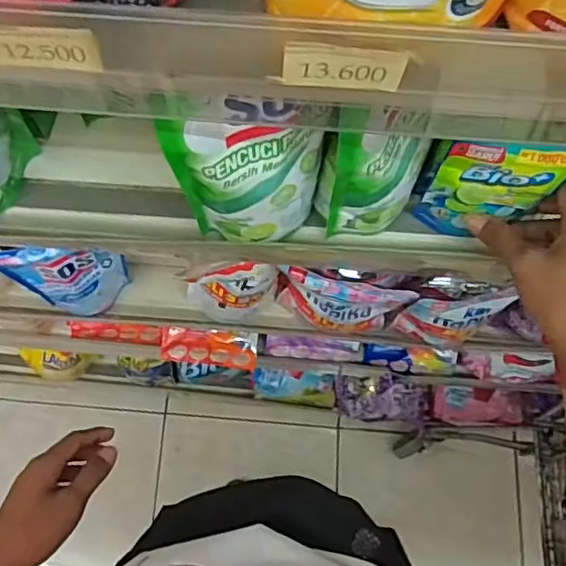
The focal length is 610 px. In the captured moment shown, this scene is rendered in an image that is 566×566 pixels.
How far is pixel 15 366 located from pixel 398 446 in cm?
90.4

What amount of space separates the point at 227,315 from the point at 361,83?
1.612 ft

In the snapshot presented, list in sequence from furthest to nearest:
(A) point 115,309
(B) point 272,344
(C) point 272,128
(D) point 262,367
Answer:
(D) point 262,367, (B) point 272,344, (A) point 115,309, (C) point 272,128

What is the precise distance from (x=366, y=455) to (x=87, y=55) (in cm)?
133.5

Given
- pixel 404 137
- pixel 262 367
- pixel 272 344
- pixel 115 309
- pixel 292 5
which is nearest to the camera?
pixel 292 5

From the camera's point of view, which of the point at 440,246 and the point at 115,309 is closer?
the point at 440,246

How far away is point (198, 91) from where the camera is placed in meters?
0.351

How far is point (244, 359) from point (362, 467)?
62.8 centimetres

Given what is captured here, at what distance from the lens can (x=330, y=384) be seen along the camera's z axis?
129.8 cm

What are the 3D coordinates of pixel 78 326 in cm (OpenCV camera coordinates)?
(-33.2, 7.1, 97.1)

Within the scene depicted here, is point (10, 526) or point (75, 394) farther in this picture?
point (75, 394)

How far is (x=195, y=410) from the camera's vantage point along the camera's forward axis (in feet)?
4.781

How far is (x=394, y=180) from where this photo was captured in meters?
0.450

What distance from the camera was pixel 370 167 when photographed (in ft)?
1.352

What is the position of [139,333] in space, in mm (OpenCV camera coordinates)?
(-239, 84, 1003)

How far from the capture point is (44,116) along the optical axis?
523mm

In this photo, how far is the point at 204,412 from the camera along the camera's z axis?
1462 millimetres

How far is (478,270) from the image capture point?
51.0cm

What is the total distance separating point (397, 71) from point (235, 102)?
12.9cm

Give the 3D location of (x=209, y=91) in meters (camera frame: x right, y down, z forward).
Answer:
(-0.043, -0.113, 0.355)

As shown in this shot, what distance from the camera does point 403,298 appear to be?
1.931ft

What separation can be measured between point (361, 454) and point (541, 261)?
1112 millimetres

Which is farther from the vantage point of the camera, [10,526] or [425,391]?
[425,391]
